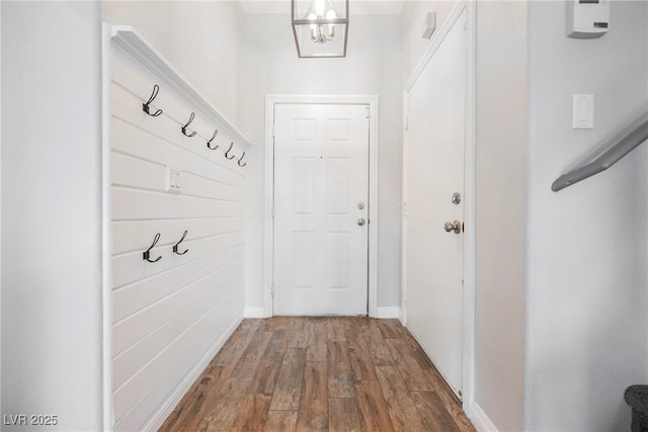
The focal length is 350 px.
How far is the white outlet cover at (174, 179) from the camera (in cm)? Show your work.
Endpoints: (173, 167), (173, 192)
Physical size ≈ 11.2 cm
Apparent size = 192 - 167 = 25 px
Distance from the camera = focal length × physical size / apparent size = 350 × 11.2 / 25 = 156.8 cm
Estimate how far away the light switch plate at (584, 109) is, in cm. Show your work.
Endpoints: (583, 94), (583, 129)
Physical size ≈ 11.2 cm
Apparent size = 129 - 94 = 35 px
Distance from the camera = focal length × physical size / apparent size = 350 × 11.2 / 35 = 112.0 cm
